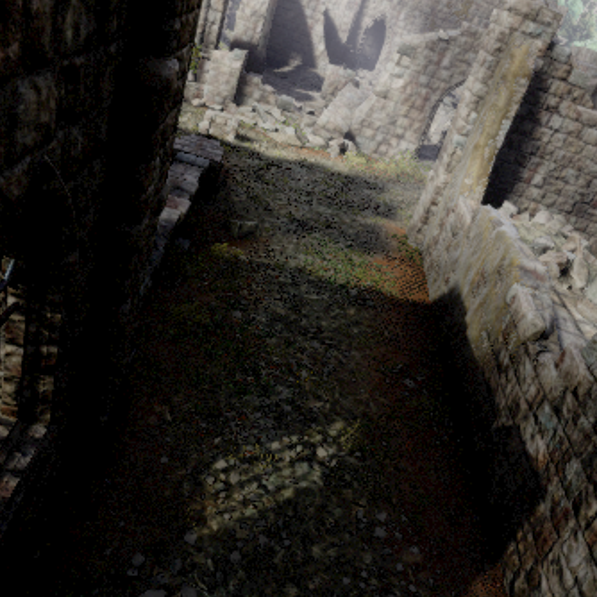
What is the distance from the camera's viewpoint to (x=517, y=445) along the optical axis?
27.8ft

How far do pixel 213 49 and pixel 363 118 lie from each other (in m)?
7.05

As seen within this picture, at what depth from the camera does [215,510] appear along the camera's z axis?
7532 mm

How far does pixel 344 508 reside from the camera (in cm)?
817

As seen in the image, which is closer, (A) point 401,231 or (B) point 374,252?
(B) point 374,252

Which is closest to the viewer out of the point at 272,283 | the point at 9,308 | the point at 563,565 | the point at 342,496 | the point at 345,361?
the point at 9,308

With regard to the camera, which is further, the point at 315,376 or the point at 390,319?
the point at 390,319

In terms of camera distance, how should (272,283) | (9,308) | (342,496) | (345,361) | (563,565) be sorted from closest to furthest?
(9,308), (563,565), (342,496), (345,361), (272,283)

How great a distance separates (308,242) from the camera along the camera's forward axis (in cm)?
1564

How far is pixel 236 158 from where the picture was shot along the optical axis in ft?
65.5

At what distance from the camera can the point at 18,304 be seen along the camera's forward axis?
4945 mm

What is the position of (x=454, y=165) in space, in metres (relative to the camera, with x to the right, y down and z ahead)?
(4.49, -3.84, 16.14)

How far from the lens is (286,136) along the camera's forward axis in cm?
2312

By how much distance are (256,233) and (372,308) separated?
3.72 metres

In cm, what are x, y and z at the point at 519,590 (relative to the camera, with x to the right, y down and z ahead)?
(286, 375, 750)

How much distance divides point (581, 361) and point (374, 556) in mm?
3737

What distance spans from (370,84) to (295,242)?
23.1m

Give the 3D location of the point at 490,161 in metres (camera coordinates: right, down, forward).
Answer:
(5.09, -3.64, 14.89)

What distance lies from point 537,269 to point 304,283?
207 inches

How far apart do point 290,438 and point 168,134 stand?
5066 millimetres

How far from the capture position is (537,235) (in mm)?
15010

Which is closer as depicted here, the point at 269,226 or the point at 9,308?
the point at 9,308

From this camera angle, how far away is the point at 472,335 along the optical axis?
11.2 metres
